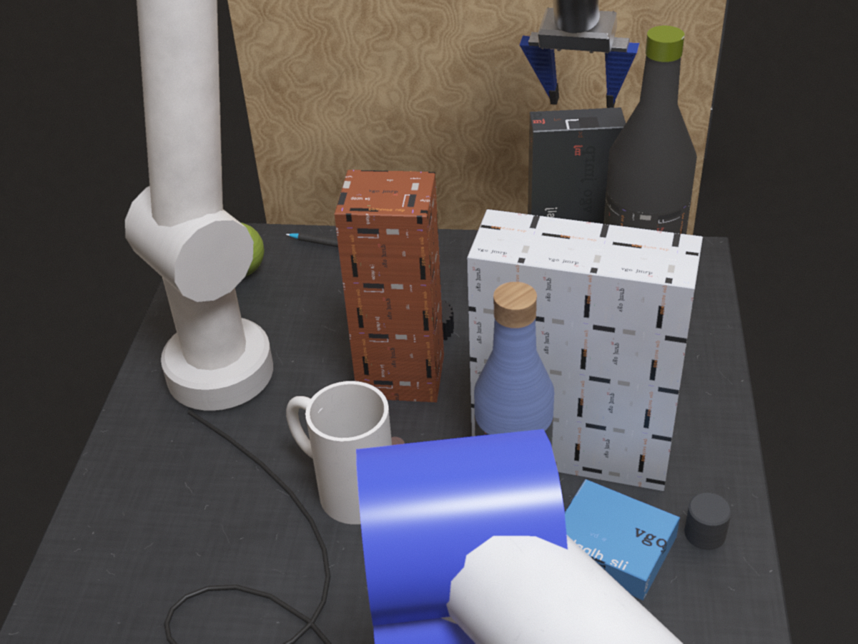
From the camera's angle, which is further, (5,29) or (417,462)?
(5,29)

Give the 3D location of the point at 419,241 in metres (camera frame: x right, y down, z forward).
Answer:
(-0.008, -0.065, 0.883)

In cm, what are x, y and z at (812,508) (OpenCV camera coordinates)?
(69.3, 33.6, 197.3)

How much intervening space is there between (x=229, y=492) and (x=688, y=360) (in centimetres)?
44.1

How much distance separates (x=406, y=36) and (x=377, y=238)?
1.938 ft

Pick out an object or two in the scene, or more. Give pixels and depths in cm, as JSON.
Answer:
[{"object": "cylinder", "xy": [707, 521], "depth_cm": 84.9}]

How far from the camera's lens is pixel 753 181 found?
2.749 m

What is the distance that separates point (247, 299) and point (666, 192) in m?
0.443

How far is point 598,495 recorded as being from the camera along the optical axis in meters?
0.882

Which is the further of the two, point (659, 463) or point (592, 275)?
point (659, 463)

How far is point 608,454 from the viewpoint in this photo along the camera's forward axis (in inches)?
35.59

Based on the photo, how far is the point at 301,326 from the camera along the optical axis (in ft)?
3.585

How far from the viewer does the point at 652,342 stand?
812 millimetres

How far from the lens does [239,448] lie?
38.13 inches

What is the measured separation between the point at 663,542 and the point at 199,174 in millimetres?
466

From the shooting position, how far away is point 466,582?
0.555 meters

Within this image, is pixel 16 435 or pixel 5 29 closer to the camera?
pixel 16 435

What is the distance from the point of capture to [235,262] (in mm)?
930
